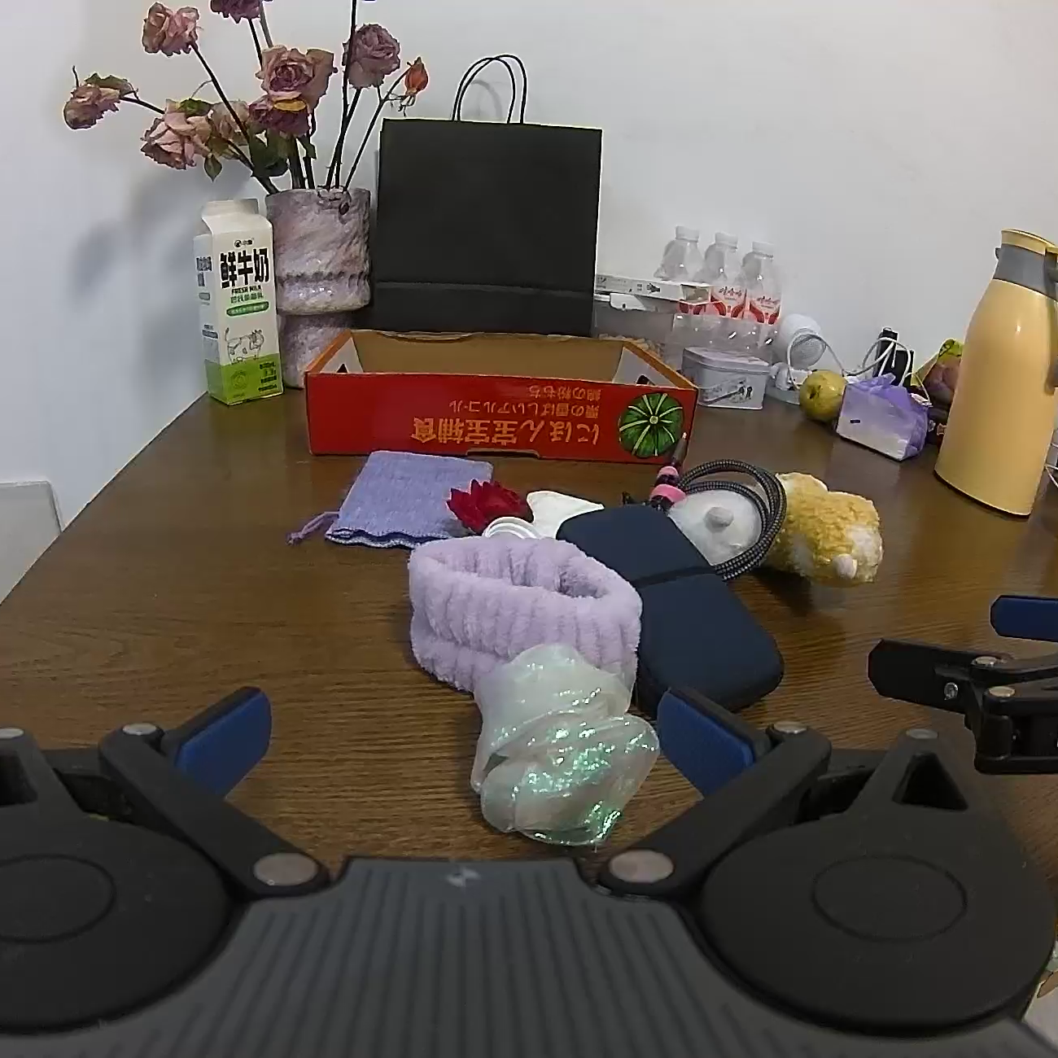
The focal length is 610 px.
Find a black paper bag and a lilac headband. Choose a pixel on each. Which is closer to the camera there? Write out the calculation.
Black paper bag: pixel (488, 211), depth ≈ 61.9 cm
Lilac headband: pixel (488, 596), depth ≈ 23.9 cm
Compare the depths: 23.9 < 61.9
Answer: lilac headband
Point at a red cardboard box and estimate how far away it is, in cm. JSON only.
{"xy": [448, 395], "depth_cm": 47.7}
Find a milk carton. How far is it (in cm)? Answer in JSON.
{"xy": [234, 240], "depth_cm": 56.5}
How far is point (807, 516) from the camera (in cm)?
30.7
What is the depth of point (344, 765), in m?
0.222
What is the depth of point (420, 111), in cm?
64.1
